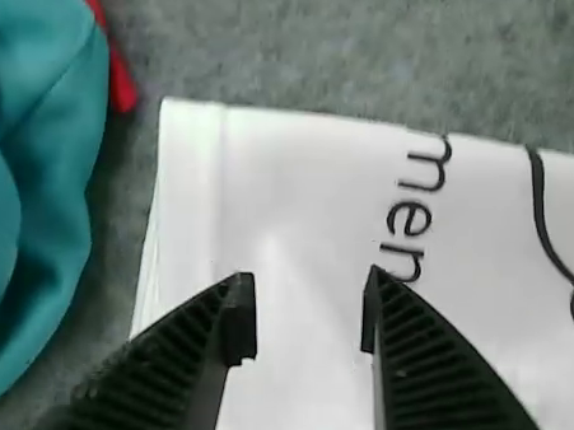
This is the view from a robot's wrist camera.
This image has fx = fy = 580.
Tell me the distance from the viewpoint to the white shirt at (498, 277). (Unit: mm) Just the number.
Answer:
170
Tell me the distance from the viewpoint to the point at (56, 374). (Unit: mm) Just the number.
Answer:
172
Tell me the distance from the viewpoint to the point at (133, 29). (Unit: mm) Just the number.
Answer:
169
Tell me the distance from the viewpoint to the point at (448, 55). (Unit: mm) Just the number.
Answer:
173
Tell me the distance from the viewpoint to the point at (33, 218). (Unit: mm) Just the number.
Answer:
150
